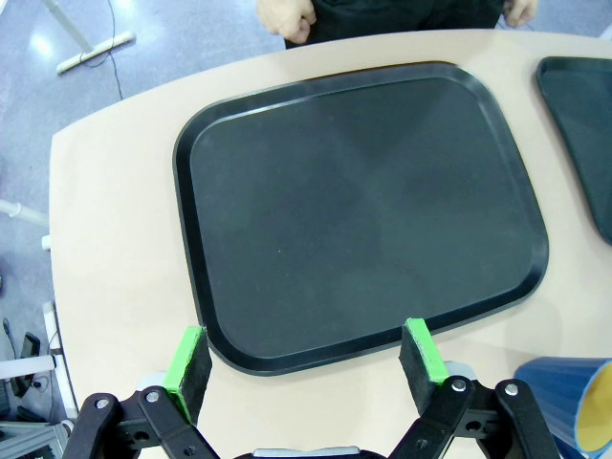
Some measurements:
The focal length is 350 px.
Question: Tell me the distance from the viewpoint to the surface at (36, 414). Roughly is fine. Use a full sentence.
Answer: The camera is separated from the surface at (36, 414) by 116 centimetres.

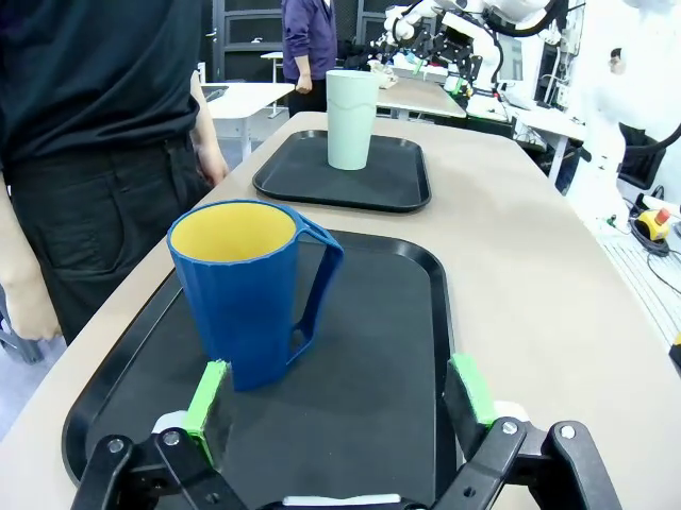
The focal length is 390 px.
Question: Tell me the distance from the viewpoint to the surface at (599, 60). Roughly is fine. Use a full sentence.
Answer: The camera is separated from the surface at (599, 60) by 314 centimetres.

